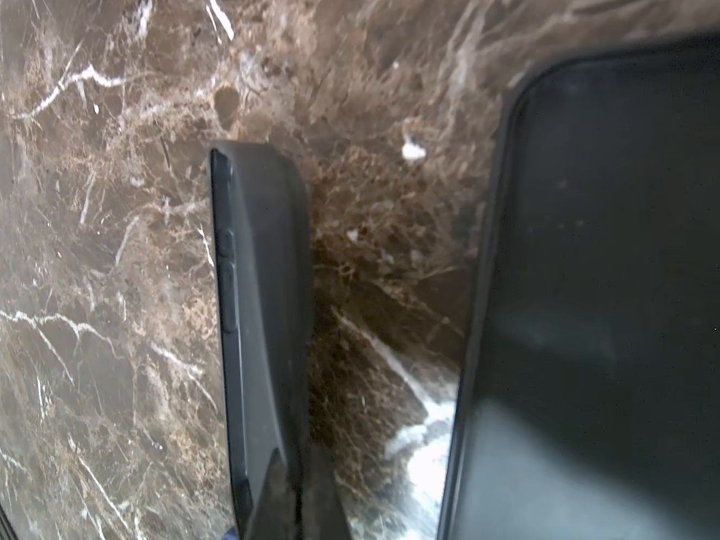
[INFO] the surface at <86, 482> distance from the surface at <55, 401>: 0.072 metres.
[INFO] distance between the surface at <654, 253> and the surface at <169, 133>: 0.185 metres.
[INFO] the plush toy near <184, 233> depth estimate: Not found.
